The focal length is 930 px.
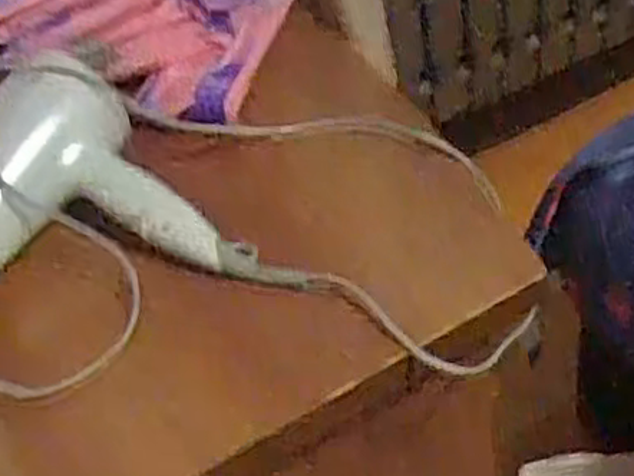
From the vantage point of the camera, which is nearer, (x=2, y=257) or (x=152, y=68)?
(x=2, y=257)

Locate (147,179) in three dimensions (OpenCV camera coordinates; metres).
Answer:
(-0.121, -0.040, 0.735)

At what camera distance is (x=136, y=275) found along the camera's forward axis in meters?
0.698

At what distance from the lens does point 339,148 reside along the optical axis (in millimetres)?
828

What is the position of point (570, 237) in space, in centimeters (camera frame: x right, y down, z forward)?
(24.1, -0.2, 87.4)

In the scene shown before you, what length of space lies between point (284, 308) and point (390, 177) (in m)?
0.238

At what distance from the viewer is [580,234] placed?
871 millimetres

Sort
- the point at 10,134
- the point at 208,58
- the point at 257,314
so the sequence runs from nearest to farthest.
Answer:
the point at 257,314, the point at 10,134, the point at 208,58

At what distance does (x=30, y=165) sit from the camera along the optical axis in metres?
0.732

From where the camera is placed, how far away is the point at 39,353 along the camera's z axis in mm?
697

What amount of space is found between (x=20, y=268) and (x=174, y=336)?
0.115 metres

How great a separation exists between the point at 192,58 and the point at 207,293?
0.833 ft

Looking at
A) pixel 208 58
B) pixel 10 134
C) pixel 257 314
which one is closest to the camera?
pixel 257 314

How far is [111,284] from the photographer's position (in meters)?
0.702

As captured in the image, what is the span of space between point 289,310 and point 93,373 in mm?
135

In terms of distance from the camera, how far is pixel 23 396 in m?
0.647

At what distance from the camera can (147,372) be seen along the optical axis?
0.661 meters

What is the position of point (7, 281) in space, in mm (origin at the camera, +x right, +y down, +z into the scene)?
(-210, 33, 702)

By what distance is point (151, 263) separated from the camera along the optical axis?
706 mm

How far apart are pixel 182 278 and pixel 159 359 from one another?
0.065 metres

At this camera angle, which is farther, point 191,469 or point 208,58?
point 208,58

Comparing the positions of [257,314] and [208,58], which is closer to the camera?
[257,314]

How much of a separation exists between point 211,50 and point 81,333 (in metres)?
0.286
